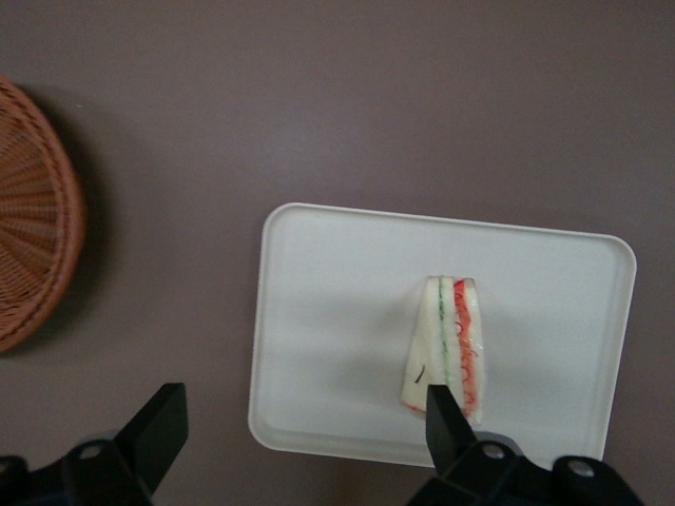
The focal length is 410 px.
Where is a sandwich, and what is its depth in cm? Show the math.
Pixel: (448, 343)
Edge pixels: (410, 344), (482, 352)
Apparent span = sqrt((482 - 410)^2 + (352 - 344)^2) = 72 px
Physical span ≈ 7.3 cm
Depth = focal length * physical span / apparent span = 410 * 7.3 / 72 = 41.6 cm
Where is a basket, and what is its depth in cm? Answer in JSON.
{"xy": [31, 265], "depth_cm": 42.1}
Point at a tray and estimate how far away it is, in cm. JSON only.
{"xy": [339, 316], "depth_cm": 42.9}
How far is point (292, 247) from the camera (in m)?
0.42
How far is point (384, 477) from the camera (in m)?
0.45
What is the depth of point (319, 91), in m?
0.41
